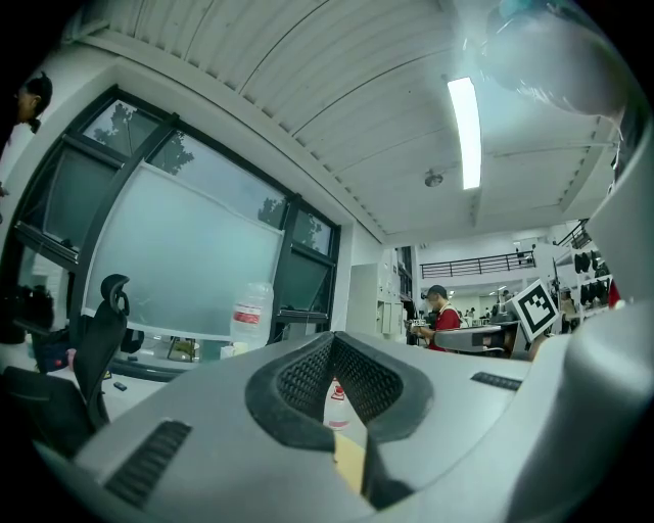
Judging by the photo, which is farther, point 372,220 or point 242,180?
point 372,220

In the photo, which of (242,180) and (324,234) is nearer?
(242,180)

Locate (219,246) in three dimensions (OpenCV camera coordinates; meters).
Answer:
(-0.987, -0.111, 1.227)

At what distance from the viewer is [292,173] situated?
159.4 centimetres

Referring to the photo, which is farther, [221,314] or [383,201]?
[383,201]

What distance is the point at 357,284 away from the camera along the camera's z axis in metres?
2.03

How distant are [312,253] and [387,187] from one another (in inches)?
55.83

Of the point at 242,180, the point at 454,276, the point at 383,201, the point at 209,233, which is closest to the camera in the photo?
the point at 209,233

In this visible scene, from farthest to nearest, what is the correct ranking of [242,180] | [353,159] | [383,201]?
1. [383,201]
2. [353,159]
3. [242,180]

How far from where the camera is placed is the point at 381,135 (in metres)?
1.30

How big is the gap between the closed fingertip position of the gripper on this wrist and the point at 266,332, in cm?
100.5

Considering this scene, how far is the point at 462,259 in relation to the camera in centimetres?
524.0

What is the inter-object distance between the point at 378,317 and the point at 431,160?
81.20 inches

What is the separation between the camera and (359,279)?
2.04m

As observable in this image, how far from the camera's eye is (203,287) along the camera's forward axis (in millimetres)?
1091

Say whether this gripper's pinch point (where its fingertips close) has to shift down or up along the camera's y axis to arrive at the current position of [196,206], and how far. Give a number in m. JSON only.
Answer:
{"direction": "up", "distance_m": 0.510}

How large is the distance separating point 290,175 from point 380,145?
1.06 metres

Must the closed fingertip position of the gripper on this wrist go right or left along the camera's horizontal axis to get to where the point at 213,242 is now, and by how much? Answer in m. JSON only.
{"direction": "left", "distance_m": 1.030}

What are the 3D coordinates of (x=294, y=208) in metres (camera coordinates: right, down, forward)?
(-0.423, -0.635, 1.875)

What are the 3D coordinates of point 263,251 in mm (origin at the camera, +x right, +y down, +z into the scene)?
(-698, -77, 1581)

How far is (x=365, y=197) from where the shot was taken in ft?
7.46

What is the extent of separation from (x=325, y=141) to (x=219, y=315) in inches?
80.75

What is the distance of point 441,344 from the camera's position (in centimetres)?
17.4

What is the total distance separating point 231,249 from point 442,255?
290.25 inches

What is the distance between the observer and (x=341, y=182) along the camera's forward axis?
203.6cm

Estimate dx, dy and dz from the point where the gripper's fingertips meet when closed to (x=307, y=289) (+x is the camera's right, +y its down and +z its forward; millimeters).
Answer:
(-296, 364, 1951)

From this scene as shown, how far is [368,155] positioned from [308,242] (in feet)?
4.39
